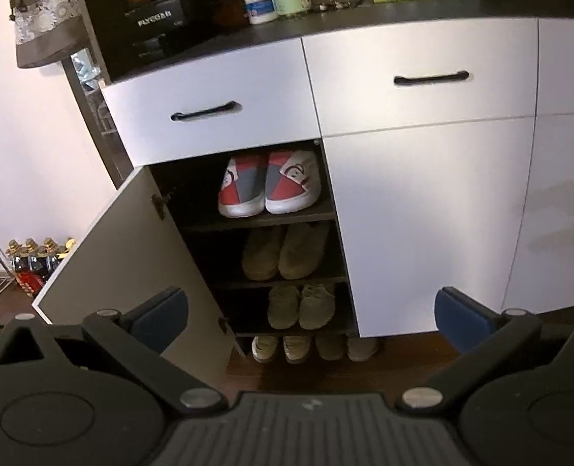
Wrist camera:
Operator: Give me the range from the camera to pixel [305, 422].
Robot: 5.4 cm
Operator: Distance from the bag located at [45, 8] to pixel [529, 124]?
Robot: 130.4 cm
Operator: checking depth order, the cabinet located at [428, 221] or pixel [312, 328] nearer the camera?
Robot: The cabinet located at [428, 221]
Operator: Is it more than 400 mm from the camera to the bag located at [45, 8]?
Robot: Yes
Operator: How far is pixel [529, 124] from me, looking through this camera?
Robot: 58.4 cm
